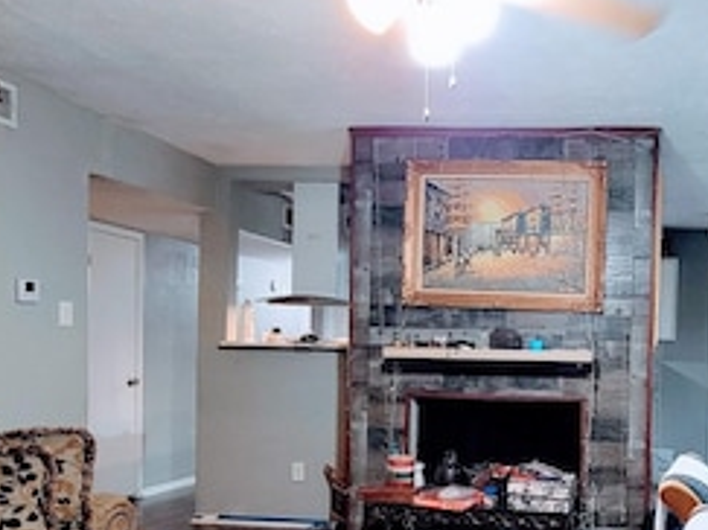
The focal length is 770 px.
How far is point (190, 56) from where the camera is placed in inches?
135

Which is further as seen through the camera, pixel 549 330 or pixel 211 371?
pixel 211 371

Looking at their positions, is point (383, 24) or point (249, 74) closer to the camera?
point (383, 24)

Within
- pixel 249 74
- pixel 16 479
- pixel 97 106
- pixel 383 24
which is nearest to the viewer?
pixel 383 24

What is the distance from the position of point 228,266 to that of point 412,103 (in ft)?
6.91

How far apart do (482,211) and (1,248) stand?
2.13 meters

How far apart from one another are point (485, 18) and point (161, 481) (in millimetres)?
5140

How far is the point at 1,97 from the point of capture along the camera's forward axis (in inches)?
152

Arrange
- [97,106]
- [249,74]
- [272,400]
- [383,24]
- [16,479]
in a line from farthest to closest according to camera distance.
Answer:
[272,400]
[97,106]
[249,74]
[16,479]
[383,24]

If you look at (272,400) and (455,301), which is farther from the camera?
(272,400)

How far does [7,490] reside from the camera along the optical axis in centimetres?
280

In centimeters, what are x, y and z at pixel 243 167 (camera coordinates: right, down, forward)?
(-64, -61, 551)

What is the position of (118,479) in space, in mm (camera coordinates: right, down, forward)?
(-1599, 1567, 6027)

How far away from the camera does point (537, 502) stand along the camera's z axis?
345 centimetres

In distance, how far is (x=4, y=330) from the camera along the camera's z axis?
380cm

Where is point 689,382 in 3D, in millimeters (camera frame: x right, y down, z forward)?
(2971, 1037, 6320)

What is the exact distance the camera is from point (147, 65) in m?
3.59

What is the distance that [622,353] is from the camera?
148 inches

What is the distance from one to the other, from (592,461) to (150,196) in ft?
9.86

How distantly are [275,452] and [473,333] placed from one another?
1743 millimetres

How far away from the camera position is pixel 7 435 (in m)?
3.04

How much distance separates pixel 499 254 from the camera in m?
4.02

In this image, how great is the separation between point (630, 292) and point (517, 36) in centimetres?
157
